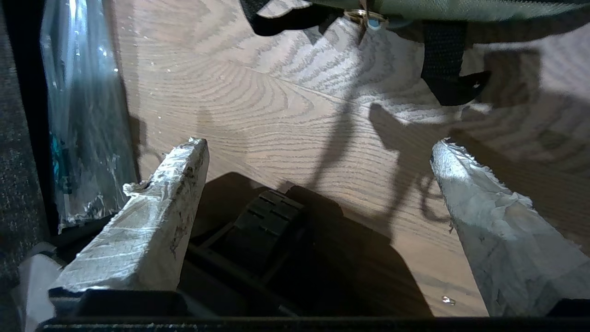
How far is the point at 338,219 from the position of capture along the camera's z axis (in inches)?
16.16

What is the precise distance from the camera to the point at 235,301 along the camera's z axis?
0.844 ft

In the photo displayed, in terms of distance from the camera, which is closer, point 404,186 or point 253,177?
point 404,186

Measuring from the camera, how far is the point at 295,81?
0.38 metres

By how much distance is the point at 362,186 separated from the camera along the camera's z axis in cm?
37.9

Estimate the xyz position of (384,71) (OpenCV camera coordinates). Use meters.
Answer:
(0.096, -0.106, 0.327)

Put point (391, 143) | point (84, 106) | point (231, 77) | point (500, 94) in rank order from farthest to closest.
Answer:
point (84, 106) → point (231, 77) → point (391, 143) → point (500, 94)

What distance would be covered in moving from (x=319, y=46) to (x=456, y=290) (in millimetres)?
342

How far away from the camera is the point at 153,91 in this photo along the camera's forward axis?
1.611ft

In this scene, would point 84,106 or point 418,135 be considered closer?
point 418,135

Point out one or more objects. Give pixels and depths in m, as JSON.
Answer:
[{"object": "strap", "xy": [445, 60], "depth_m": 0.190}]

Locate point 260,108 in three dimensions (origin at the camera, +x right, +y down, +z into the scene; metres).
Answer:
(-0.051, -0.082, 0.412)

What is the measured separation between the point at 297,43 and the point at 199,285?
28.7 centimetres

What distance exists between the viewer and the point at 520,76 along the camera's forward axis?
27.5cm

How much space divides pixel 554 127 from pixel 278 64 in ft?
0.98

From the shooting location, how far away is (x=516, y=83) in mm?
278

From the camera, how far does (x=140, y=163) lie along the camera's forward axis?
560 mm

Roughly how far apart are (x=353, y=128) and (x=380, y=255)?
17.5 cm
